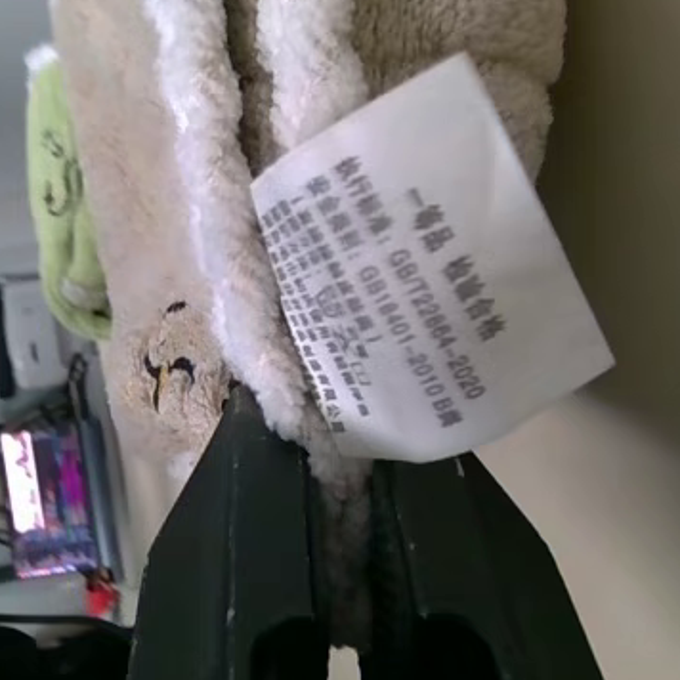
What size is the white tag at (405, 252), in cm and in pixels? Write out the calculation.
Physical span ≈ 3.0 cm
Edges: (343, 121), (493, 438)
Apparent span = √((493 − 343)² + (438 − 121)²) = 351 px
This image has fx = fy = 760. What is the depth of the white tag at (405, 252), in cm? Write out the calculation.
Distance = focal length × physical span / apparent span = 760 × 3.0 / 351 = 6.5 cm
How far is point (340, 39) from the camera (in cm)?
6.8
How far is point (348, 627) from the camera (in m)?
0.069
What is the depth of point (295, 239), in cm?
6.6
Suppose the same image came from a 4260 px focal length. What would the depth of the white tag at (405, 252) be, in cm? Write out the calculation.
Distance = focal length × physical span / apparent span = 4260 × 3.0 / 351 = 36.4 cm
